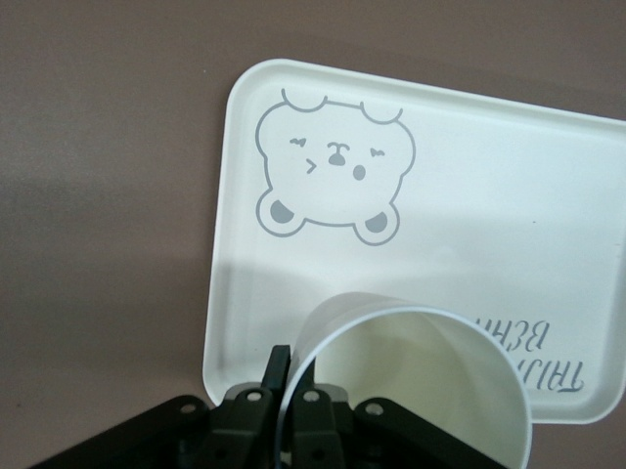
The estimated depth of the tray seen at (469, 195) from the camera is 26 centimeters.
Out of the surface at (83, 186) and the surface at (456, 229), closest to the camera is the surface at (83, 186).
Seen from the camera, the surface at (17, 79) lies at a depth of 21 centimeters.
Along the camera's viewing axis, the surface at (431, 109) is 25 centimeters out.
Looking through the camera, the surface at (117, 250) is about 23 centimeters away.
